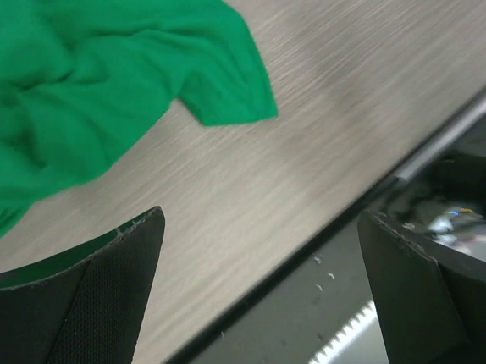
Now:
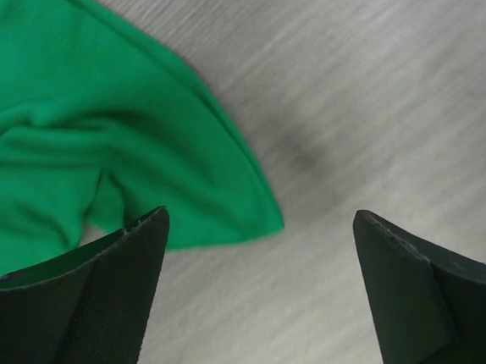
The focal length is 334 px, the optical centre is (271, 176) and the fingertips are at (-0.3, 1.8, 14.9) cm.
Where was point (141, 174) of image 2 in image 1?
[214, 69]
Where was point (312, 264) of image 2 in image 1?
[290, 142]
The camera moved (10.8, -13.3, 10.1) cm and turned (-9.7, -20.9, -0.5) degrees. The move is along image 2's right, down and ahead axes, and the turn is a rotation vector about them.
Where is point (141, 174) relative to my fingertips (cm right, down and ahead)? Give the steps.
In image 1: (214, 69)
Lens distortion: small
Corrected for the turn = (214, 69) rotated by (9.7, 20.9, 0.5) degrees = (339, 1)
Parallax in x = 339 - 141 = 198 px
Pixels from centre = 339 - 271 = 68 px
Depth = (focal length × move right - pixels from centre × move ahead) / parallax = (334 × 10.8 - 68 × 10.1) / 198 = (3607.2 - 686.8) / 198 = 2920.4 / 198 = 14.7 cm
Right of the camera = (x - centre x) × depth / focal length = (141 - 271) × 14.7 / 334 = -5.7 cm
Down from the camera = (y - centre y) × depth / focal length = (174 - 176) × 14.7 / 334 = -0.1 cm
From the fingertips = (right, down, depth) - fingertips = (-5.7, -0.1, 14.7) - (-0.3, 1.8, 14.9) = (-5.4, -1.9, -0.2) cm
Between the fingers? no
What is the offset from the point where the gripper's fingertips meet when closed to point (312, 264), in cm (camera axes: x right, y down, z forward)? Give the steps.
In image 1: (290, 142)
Lens distortion: small
Corrected for the turn = (290, 142) rotated by (9.7, 20.9, 0.5) degrees = (425, 77)
Parallax in y = 77 - 264 = -187 px
Pixels from centre = 77 - 176 = -99 px
Depth = (focal length × move down - pixels from centre × move ahead) / parallax = (334 × (-13.3) - (-99) × 10.1) / (-187) = (-4442.2 - (-999.9)) / (-187) = -3442.3 / (-187) = 18.4 cm
Right of the camera = (x - centre x) × depth / focal length = (312 - 271) × 18.4 / 334 = 2.3 cm
Down from the camera = (y - centre y) × depth / focal length = (264 - 176) × 18.4 / 334 = 4.8 cm
From the fingertips = (right, down, depth) - fingertips = (2.3, 4.8, 18.4) - (-0.3, 1.8, 14.9) = (2.6, 3.0, 3.5) cm
Between the fingers? no
